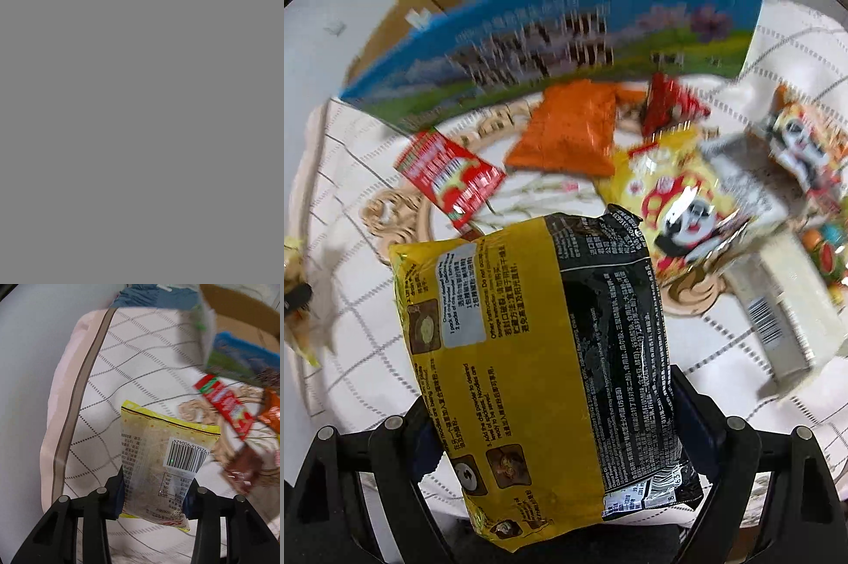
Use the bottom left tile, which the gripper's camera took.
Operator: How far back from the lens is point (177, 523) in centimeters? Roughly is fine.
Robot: The depth of point (177, 523) is 8 cm.
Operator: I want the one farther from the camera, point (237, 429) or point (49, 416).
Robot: For point (237, 429) versus point (49, 416), the deeper object is point (49, 416).
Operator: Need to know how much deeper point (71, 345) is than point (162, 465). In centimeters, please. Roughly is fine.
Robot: The range offset of point (71, 345) beyond point (162, 465) is 13 cm.
